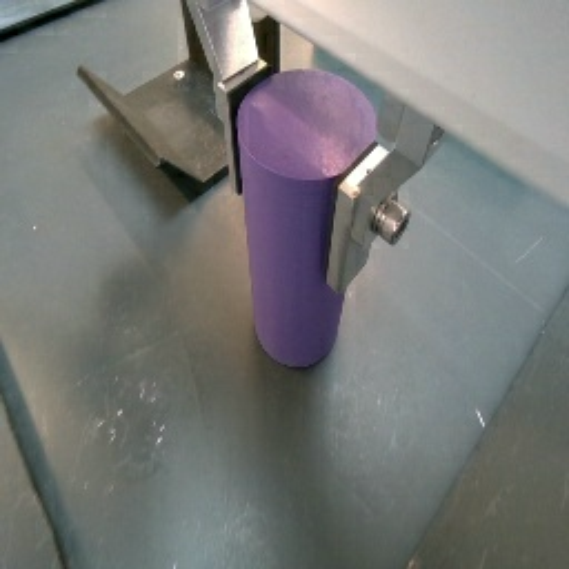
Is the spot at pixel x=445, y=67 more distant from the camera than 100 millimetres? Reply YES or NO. NO
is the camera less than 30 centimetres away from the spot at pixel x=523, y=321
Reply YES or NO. YES
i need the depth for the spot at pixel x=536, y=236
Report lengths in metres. Maybe 0.233 metres.
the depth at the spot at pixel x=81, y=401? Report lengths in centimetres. Its depth is about 18.3 centimetres.
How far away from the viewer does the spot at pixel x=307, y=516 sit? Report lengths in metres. Approximately 0.158 metres.
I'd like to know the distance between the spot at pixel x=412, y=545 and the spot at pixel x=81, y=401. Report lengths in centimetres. Around 17.2 centimetres.
